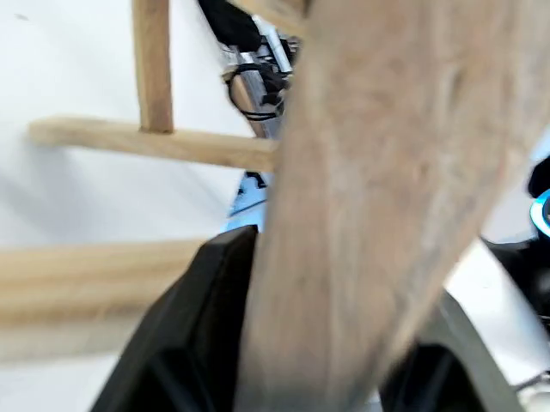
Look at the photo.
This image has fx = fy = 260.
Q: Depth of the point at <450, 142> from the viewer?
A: 5.1 cm
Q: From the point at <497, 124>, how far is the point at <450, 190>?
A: 1.5 cm
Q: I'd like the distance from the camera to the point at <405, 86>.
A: 4.9 cm
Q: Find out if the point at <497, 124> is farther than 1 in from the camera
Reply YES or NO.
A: YES
